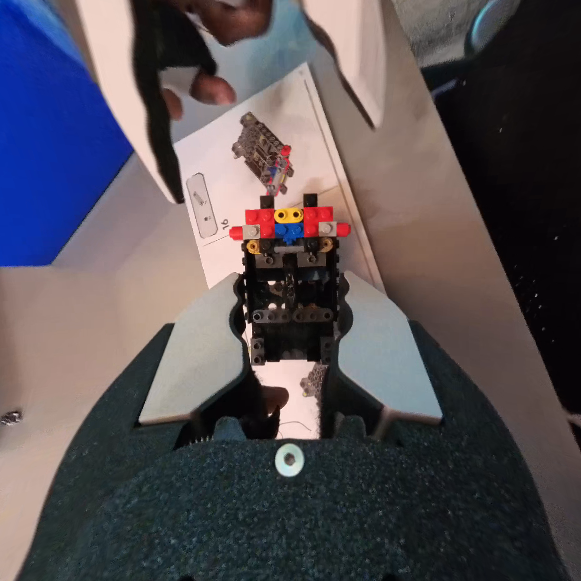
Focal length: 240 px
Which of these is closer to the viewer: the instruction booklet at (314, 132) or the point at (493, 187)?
The point at (493, 187)

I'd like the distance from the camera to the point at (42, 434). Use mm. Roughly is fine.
259 millimetres

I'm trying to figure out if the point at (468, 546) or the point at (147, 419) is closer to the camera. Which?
The point at (468, 546)

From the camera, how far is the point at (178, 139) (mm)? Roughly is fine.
213 millimetres

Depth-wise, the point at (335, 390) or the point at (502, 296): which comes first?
The point at (335, 390)

